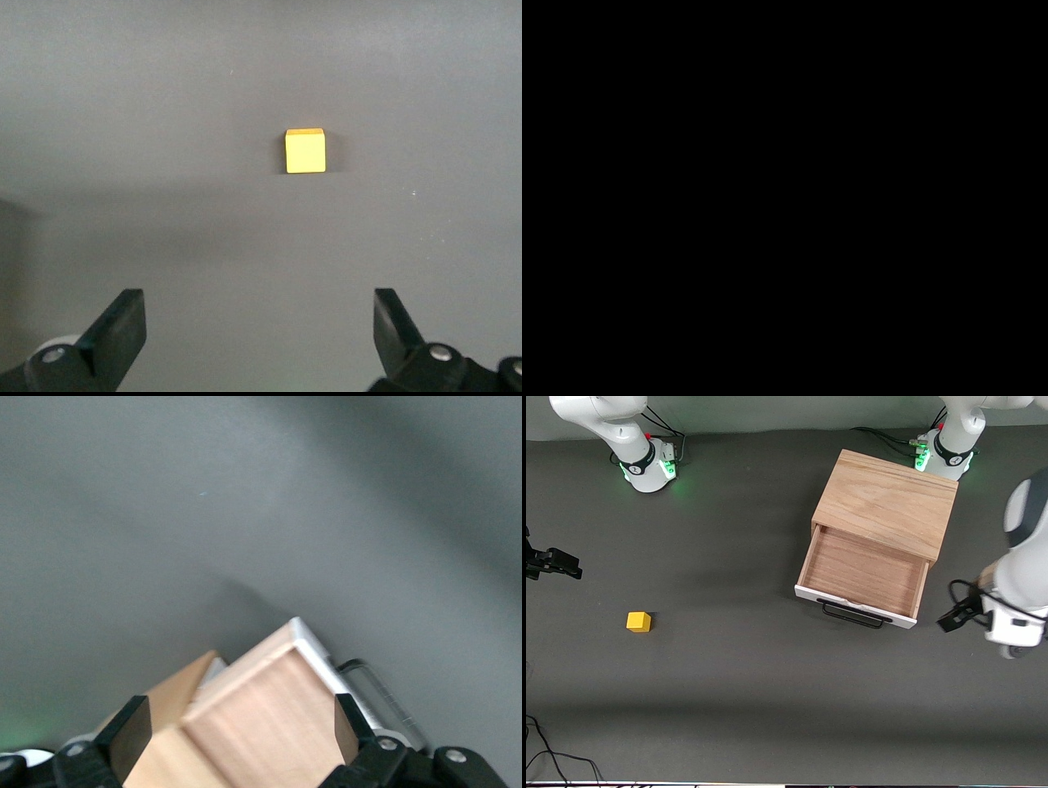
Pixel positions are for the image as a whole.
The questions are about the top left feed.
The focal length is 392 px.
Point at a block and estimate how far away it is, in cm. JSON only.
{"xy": [305, 149], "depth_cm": 50.0}
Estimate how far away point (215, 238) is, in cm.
59.2
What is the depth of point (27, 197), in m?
0.594
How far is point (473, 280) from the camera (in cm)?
58.6
